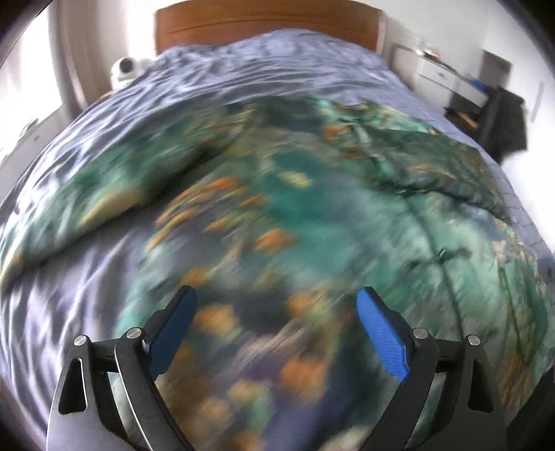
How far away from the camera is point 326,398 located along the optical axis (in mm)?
97

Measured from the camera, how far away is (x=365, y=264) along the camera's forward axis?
157 mm

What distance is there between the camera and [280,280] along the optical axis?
14.6 centimetres

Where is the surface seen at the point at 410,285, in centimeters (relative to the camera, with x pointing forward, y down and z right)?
(14.4, 4.3, 10.7)

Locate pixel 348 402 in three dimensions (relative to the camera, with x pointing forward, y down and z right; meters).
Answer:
(0.095, 0.104, 0.043)

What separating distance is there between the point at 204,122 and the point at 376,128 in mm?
294

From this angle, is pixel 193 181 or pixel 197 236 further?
pixel 193 181

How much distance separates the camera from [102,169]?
0.692 ft

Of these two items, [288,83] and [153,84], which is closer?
[288,83]

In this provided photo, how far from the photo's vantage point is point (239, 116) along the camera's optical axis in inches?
11.68

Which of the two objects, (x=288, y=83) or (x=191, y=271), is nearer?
(x=191, y=271)

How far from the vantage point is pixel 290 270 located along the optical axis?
0.152 metres

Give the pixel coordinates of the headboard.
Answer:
(267, 24)

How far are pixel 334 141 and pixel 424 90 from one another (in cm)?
163.7

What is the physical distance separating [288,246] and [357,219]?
7.1 cm

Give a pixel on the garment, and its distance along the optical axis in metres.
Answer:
(277, 207), 0.191 metres

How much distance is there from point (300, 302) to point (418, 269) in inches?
4.22

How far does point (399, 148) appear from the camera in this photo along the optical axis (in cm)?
25.7

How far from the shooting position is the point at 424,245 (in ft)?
0.553
